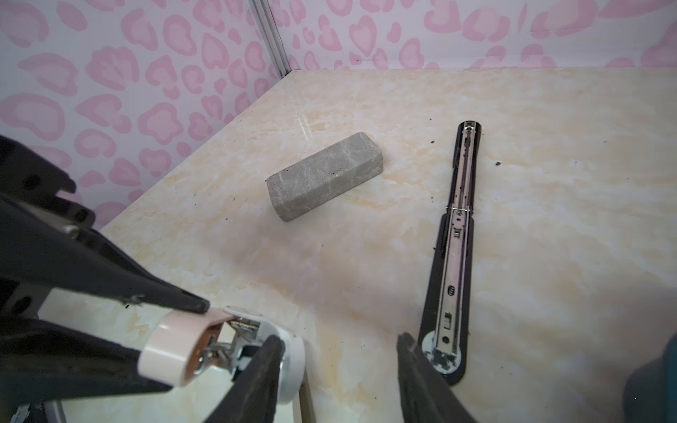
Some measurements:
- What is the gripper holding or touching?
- a pale pink and white object with metal parts
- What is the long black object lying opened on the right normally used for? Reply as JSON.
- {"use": "fastening sheets of paper together"}
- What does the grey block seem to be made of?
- It seems to be made of stone or concrete.
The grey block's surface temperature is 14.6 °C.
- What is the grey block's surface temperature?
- 14.6 °C
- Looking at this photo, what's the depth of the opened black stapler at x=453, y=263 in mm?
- 208 millimeters
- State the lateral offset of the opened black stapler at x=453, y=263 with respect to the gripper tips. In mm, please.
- 105 millimeters to the right
